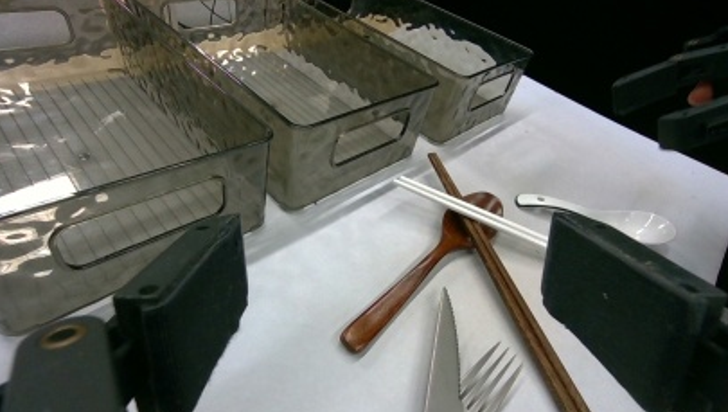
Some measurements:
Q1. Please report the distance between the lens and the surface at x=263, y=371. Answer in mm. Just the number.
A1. 205

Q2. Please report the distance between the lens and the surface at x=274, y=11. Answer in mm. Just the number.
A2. 454

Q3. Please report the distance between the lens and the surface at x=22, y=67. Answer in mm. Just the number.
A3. 333

